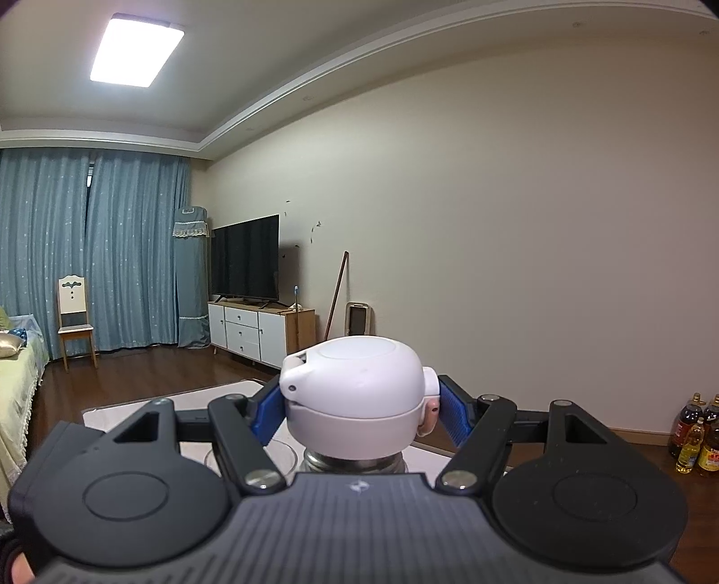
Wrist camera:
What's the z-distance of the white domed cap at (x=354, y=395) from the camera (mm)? 108 millimeters
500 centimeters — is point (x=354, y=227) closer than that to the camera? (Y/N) Y
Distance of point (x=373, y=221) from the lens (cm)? 210.2 centimeters
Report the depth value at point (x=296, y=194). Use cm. 256.3 centimeters
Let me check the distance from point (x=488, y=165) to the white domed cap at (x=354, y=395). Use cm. 179.8 centimeters
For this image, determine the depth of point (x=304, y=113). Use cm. 251.2 centimeters
